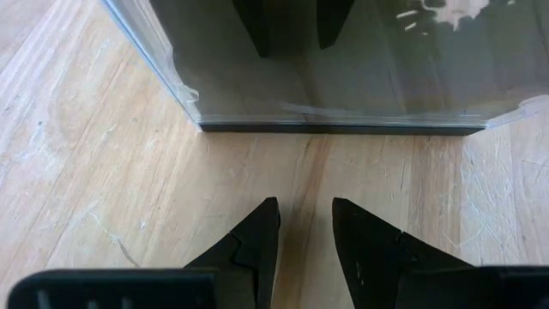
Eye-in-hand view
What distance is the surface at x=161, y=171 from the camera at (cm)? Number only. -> 11.2
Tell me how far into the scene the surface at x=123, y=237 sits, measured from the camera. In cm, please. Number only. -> 10.4
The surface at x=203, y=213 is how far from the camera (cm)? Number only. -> 10.8
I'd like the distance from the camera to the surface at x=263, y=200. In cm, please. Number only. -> 11.0
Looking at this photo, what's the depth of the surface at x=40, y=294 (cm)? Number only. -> 3.6
